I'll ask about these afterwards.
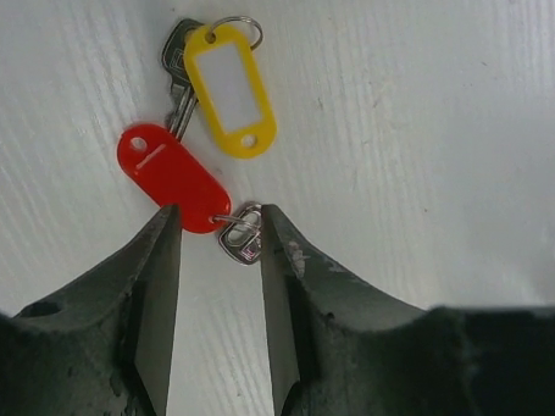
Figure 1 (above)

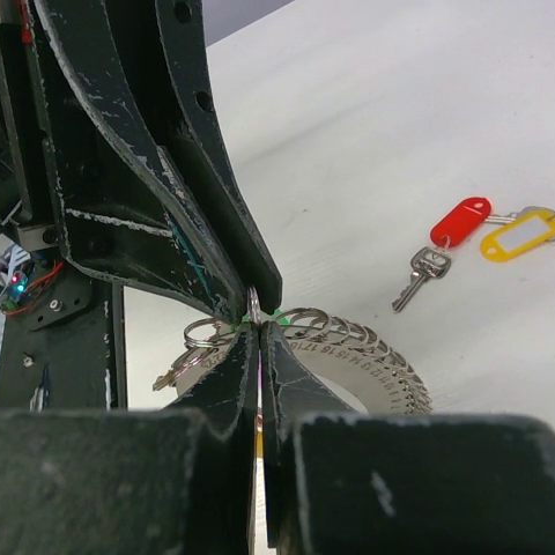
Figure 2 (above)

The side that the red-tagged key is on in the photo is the right.
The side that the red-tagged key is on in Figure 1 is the left.
